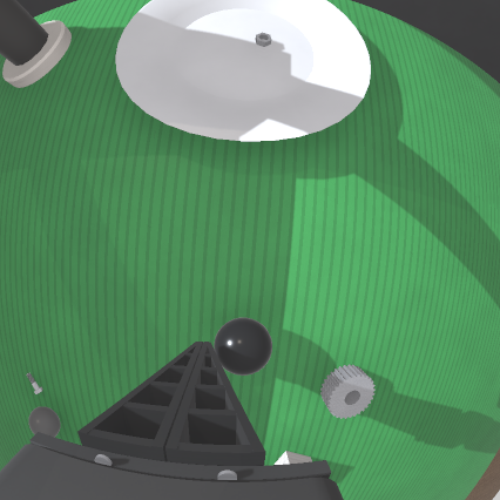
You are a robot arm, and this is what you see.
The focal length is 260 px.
Going by the hand-eye camera, the hand must shift toward the gear seen at column 344, row 385 down.
The gap between the jaw tips and the ball seen at column 243, row 346 is about 1.0 in.
The straight-line distance between the gripper tips and the nut seen at column 264, row 41 is 10.1 in.
The distance from the fingertips to the ball seen at column 45, row 421 is 7.5 in.
Of point column 481, row 365 and the plate seen at column 234, row 76, the manipulator's fingertips sit nearer to the plate seen at column 234, row 76.
